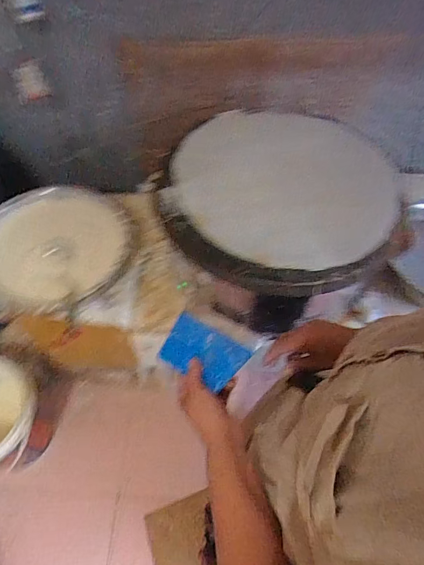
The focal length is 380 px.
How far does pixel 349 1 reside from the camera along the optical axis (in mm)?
773

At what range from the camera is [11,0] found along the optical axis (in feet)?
2.578

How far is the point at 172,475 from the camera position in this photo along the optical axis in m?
1.294

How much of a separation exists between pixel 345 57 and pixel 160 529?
4.655 ft

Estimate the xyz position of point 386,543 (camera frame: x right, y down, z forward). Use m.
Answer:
(0.092, 0.137, 0.201)

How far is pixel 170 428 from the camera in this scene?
53.34 inches

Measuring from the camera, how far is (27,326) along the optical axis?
1.111 meters

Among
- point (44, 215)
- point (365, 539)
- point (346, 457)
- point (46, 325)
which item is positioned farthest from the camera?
point (46, 325)

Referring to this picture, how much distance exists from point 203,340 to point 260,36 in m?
0.744

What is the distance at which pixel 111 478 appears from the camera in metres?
1.292

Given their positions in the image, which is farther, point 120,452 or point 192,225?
point 120,452

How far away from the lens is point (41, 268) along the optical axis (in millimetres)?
967

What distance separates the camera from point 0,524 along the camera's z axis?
1245 mm

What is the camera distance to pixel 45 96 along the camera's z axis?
1.059 m

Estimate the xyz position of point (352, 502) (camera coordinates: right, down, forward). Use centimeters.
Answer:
(8.6, 13.5, 23.3)

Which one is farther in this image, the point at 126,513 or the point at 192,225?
the point at 126,513

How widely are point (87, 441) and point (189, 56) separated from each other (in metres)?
1.246

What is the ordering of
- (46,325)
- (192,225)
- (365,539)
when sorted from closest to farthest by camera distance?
(365,539)
(192,225)
(46,325)

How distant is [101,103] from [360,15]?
0.696 metres

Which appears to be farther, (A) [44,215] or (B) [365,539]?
(A) [44,215]

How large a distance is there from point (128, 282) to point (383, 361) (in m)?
0.822

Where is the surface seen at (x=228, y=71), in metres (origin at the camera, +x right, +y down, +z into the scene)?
(0.042, -0.546, 0.987)

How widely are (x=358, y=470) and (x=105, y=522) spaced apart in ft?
4.213
